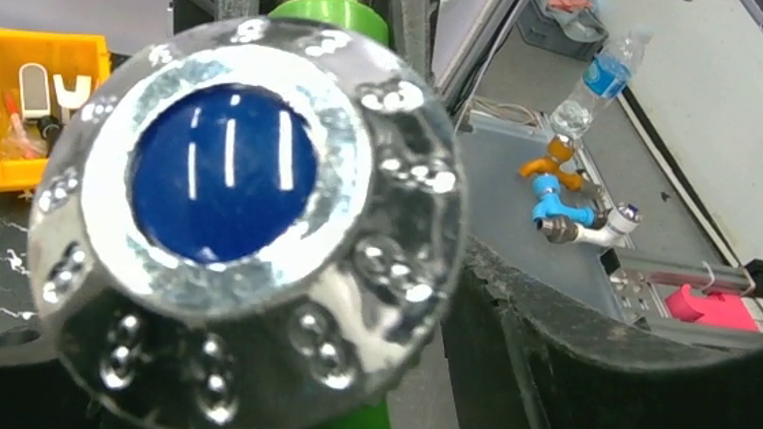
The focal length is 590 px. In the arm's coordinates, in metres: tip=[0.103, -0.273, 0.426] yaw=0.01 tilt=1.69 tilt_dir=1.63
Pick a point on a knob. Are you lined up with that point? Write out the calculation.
Knob: at (245, 229)
Where the gripper would land if lowered straight down: (332, 226)
Error right in the picture ≈ -0.030 m
Error up in the picture ≈ -0.059 m
Picture right, in the arm's axes = (cos(yaw), sin(yaw)) = (cos(0.01), sin(0.01)) = (1.000, 0.010)
Picture up, in the arm's axes = (-sin(yaw), cos(yaw)) = (-0.010, 1.000)
Move = error right · picture right + error up · picture up = -0.030 · (1.000, 0.010) + (-0.059) · (-0.010, 1.000) = (-0.029, -0.059) m
Target = tip + move = (0.103, -0.273) + (-0.029, -0.059) = (0.074, -0.332) m
Distance to move = √((-0.029)² + (-0.059)²) = 0.066 m
Lined up (within 0.02 m)? 0.066 ≥ 0.02, so no
